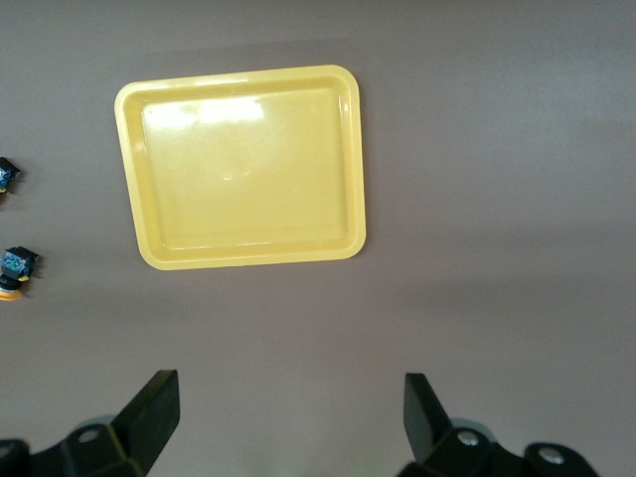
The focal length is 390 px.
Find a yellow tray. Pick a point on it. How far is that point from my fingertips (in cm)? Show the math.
Where the fingertips would meet: at (295, 380), depth ~ 16.4 cm
Yellow tray: at (243, 167), depth ~ 56.5 cm
Ahead = object depth - fingertip depth = 56.5 - 16.4 = 40.1 cm
Right of the fingertips ~ -10.2 cm
Down from the fingertips ~ -16.6 cm
Distance = sqrt(ahead**2 + right**2 + down**2) = sqrt(40.1**2 + (-10.2)**2 + (-16.6)**2) = 44.6 cm
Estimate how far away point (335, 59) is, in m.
0.529
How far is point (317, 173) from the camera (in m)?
0.563
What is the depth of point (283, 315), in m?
0.612
